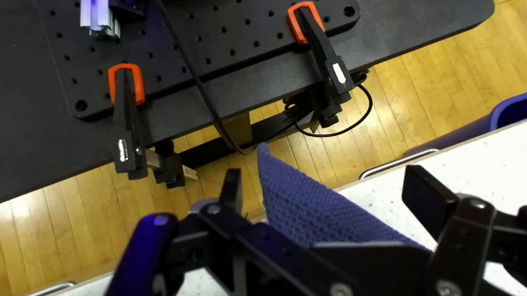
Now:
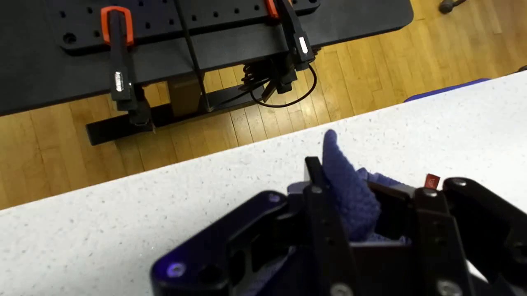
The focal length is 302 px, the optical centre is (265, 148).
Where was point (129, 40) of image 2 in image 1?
[139, 98]
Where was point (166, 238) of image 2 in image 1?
out of view
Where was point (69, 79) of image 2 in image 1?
[85, 148]
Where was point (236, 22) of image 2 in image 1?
[257, 57]
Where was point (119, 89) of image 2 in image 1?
[123, 159]
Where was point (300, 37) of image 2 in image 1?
[334, 63]
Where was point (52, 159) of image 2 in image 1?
[126, 198]
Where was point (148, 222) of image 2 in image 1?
out of view
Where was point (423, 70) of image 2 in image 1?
[516, 60]
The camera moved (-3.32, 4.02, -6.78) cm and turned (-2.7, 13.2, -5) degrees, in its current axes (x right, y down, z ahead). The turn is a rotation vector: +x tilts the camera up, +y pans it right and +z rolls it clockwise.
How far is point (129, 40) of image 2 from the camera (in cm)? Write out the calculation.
Same point in image 1: (139, 98)
Lens distortion: small
With the camera's turn undone = (139, 98) rotated by (2.7, -13.2, 5) degrees = (52, 59)
Parallax in x = 52 − 129 = -77 px
Pixels from centre = 52 − 265 = -213 px
Depth = (focal length × move right − pixels from centre × move ahead) ÷ parallax = (302 × (-3.32) − (-213) × (-6.78)) ÷ (-77) = (-1002.64 − 1444.14) ÷ (-77) = -2446.78 ÷ (-77) = 31.8 cm
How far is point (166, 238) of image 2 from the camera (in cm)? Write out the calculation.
Same point in image 1: out of view, so can't triangulate
Depth by eye ≈ 25.9 cm
